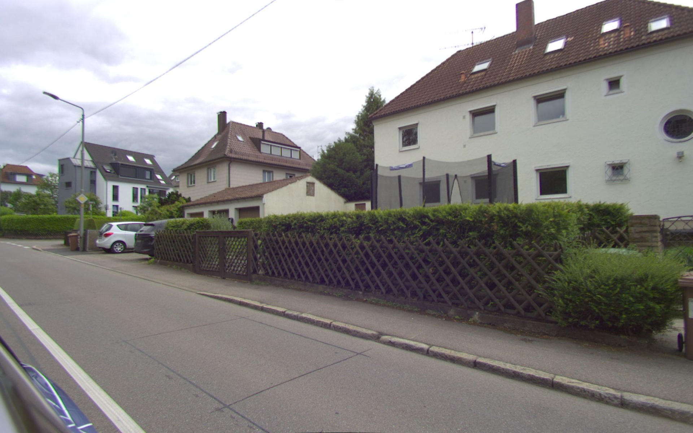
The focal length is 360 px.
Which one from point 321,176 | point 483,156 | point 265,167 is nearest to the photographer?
point 483,156

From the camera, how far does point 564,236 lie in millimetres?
5341

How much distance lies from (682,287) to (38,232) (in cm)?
4864

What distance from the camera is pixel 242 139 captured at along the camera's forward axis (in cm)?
3242

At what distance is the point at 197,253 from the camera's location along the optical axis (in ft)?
37.4

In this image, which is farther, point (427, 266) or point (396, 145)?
point (396, 145)

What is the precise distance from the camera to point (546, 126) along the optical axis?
1382 centimetres

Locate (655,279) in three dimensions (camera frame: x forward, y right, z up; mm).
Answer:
(4103, 3581, -707)

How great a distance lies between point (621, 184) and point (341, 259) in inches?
424

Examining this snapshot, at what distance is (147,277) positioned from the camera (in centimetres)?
1031

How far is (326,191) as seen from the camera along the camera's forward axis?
20943 mm

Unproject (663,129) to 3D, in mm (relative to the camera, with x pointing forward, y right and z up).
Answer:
(11633, 10418, 2683)

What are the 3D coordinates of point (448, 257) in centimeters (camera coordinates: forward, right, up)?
(600, 178, -69)

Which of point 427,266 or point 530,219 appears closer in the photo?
point 530,219

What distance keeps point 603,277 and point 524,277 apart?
1.01 m

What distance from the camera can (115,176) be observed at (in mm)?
54015

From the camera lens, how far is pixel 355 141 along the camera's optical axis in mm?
26468

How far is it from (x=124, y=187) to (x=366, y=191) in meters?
47.1

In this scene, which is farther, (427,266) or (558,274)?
(427,266)

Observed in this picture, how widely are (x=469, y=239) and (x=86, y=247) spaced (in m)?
21.0

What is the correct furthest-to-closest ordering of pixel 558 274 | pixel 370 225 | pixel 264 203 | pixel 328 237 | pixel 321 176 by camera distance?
pixel 321 176
pixel 264 203
pixel 328 237
pixel 370 225
pixel 558 274

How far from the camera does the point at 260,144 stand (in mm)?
32753

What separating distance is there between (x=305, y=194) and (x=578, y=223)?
15.7m
